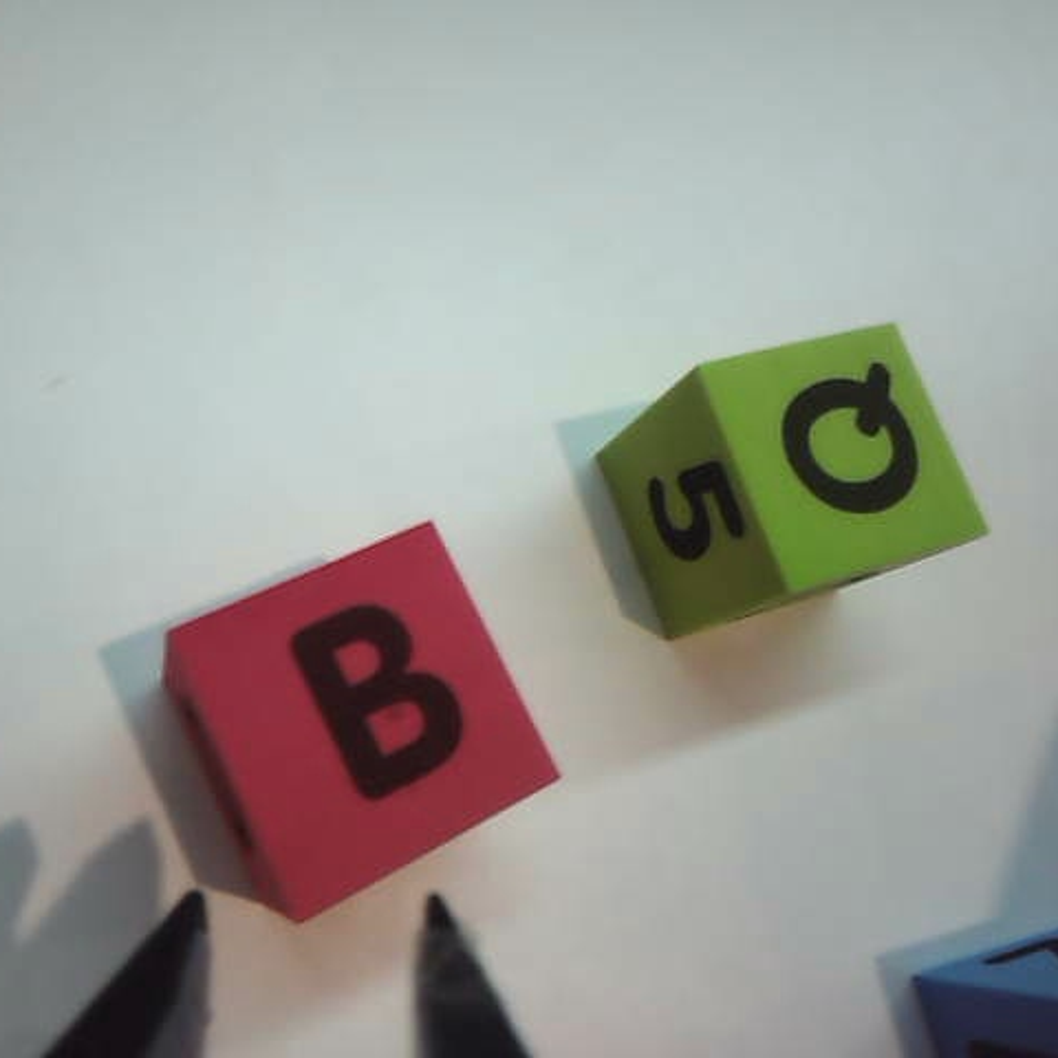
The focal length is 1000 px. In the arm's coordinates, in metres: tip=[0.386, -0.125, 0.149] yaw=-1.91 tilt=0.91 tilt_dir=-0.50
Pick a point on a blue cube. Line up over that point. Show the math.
Blue cube: pixel (1017, 1001)
Spot straight below the gripper: (244, 934)
Offset right in the image ≈ 0.153 m
Offset up in the image ≈ -0.010 m
Image right, in the arm's axes = (cos(yaw), sin(yaw)) = (cos(-1.91), sin(-1.91)) = (-0.333, -0.943)
Image up, in the arm's axes = (-sin(yaw), cos(yaw)) = (0.943, -0.333)
Move = offset right × image right + offset up × image up = 0.153 × (-0.333, -0.943) + (-0.010) × (0.943, -0.333) = (-0.060, -0.141) m
Goal = tip + move = (0.386, -0.125) + (-0.060, -0.141) = (0.326, -0.266) m
Distance to move = √((-0.060)² + (-0.141)²) = 0.153 m
Lined up already (within 0.02 m)? 0.153 ≥ 0.02, so no
